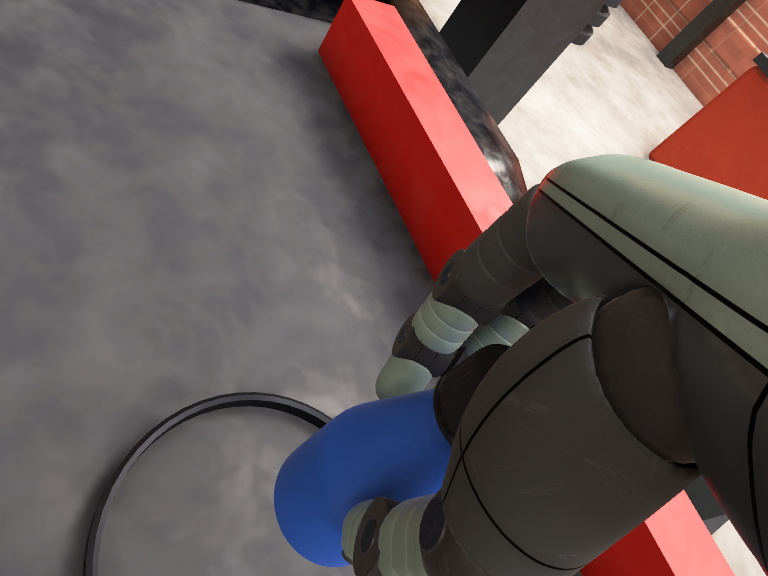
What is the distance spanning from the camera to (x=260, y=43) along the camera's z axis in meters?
0.559

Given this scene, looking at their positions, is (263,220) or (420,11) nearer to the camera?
(263,220)

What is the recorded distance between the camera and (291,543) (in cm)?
22.0

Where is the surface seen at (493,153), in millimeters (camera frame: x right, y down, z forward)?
(194, -238, 1008)

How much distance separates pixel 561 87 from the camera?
10.857 feet

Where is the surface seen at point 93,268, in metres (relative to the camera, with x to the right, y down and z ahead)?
(-0.176, -0.012, 0.345)

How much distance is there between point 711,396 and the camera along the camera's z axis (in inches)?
2.81

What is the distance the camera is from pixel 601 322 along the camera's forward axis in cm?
9.3

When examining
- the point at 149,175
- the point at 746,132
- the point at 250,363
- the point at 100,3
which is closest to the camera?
the point at 250,363

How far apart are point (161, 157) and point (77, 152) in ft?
0.182

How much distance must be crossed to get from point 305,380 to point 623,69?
177.37 inches

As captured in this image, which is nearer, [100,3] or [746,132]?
[100,3]

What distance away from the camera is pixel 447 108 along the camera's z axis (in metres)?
0.534

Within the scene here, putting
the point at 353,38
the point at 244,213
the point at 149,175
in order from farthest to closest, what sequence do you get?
the point at 353,38
the point at 244,213
the point at 149,175

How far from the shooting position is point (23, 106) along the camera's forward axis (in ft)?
1.251

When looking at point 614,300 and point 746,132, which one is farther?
point 746,132

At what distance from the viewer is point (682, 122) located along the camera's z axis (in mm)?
4202

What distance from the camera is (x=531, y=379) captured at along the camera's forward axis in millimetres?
95

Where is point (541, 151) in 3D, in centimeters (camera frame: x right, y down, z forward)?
(75.0, -65.0, 271.0)

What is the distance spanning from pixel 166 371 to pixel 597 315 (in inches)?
11.47

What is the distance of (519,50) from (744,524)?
201.0 centimetres

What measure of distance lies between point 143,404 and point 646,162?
287mm

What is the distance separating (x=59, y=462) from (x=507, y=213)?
0.252 meters
